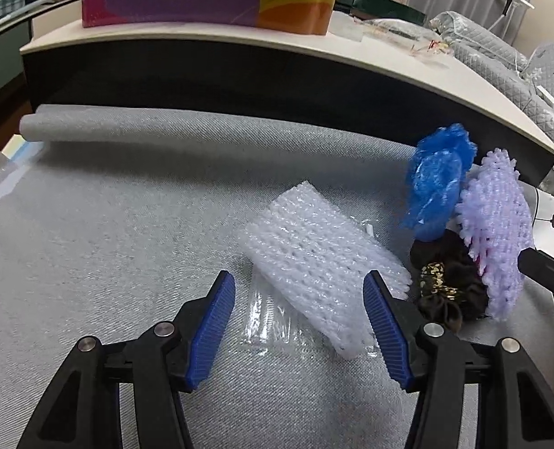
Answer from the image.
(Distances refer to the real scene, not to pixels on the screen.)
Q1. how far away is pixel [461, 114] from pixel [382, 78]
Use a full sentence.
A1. From pixel [382, 78] to pixel [461, 114] it is 7.6cm.

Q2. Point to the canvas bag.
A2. No canvas bag in view, so I can't say.

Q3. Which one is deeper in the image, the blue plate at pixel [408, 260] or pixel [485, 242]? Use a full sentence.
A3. The camera can't see the blue plate from here.

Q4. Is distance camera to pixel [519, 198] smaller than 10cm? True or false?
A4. False.

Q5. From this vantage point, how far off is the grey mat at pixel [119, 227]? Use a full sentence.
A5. In camera coordinates, the grey mat at pixel [119, 227] has a depth of 16.2cm.

